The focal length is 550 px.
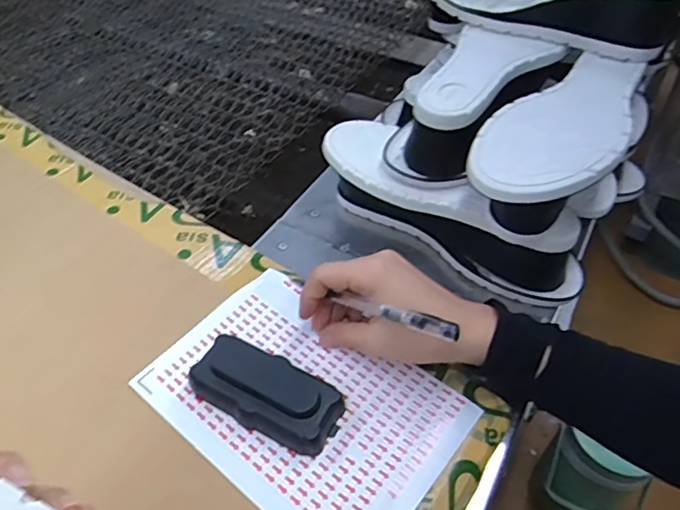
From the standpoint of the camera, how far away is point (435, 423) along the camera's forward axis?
15.13 inches

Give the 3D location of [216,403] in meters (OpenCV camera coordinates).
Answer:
(-0.087, 0.104, 0.386)

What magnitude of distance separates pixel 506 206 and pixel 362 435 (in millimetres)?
187

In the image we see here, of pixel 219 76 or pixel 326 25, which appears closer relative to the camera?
pixel 219 76

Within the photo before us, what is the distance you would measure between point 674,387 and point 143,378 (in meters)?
0.37

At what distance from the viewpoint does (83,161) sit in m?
0.59

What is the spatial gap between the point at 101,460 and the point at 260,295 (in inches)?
6.53

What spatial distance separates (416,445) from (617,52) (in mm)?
359

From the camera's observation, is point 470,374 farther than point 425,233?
No

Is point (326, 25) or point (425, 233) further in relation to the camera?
point (326, 25)

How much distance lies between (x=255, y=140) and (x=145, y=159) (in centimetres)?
13.0

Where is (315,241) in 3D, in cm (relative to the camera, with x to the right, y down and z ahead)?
(-2.3, -1.3, 52.0)

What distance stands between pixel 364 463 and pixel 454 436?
0.06 meters

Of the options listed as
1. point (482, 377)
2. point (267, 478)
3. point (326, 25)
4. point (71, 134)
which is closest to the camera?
point (267, 478)

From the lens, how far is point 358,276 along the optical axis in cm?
37.6

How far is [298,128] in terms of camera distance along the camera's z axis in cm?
67.8

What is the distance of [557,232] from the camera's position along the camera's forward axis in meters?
0.44

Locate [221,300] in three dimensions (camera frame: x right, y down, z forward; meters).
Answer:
(-0.097, 0.037, 0.449)

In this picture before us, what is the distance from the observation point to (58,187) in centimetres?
56.4

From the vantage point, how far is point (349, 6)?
3.023 ft

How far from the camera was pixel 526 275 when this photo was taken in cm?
48.1

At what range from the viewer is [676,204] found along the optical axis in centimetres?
153.0

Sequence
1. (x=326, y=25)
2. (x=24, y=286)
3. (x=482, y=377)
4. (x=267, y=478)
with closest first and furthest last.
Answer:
(x=267, y=478) < (x=482, y=377) < (x=24, y=286) < (x=326, y=25)
